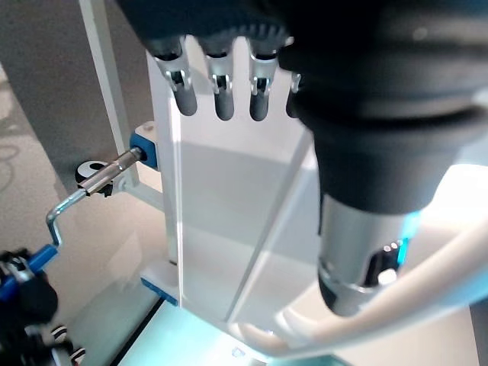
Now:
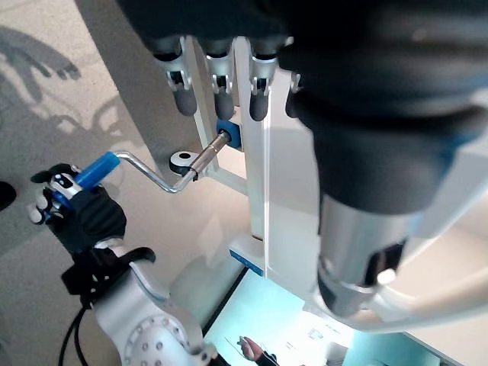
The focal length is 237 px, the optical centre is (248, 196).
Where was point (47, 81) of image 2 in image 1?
out of view
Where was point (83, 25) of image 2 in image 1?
out of view
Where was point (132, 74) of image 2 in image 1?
[33, 65]
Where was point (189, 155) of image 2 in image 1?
[103, 167]
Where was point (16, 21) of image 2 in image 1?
out of view
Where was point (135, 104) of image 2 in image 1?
[33, 100]
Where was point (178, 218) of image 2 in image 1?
[83, 238]
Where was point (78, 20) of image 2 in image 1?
out of view
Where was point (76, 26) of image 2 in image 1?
out of view
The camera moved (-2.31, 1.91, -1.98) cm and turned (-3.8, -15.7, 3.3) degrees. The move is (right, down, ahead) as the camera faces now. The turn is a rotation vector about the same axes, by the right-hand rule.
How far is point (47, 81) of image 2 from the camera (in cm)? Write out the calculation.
Same point in image 1: out of view, so can't triangulate
Depth ≈ 44.1 cm
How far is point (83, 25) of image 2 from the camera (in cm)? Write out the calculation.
Same point in image 1: out of view, so can't triangulate
Depth ≈ 44.6 cm
